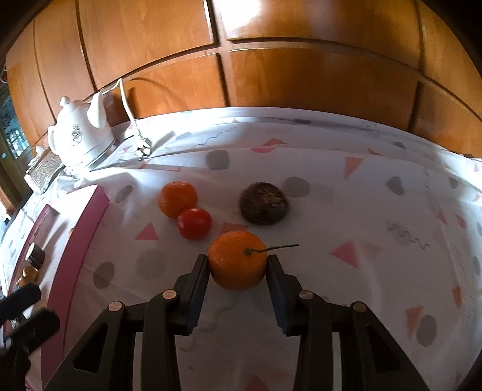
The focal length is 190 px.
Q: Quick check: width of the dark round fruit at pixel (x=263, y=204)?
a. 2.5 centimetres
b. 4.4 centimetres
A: b
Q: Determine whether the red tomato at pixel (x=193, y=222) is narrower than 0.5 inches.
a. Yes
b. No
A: b
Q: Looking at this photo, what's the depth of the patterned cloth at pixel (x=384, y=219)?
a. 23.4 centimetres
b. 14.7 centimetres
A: b
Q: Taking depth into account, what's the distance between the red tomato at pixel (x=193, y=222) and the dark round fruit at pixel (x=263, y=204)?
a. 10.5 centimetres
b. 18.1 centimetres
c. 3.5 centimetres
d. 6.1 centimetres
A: d
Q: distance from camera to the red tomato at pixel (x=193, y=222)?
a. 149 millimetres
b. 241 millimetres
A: a
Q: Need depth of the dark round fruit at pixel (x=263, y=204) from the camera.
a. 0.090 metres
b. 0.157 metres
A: b
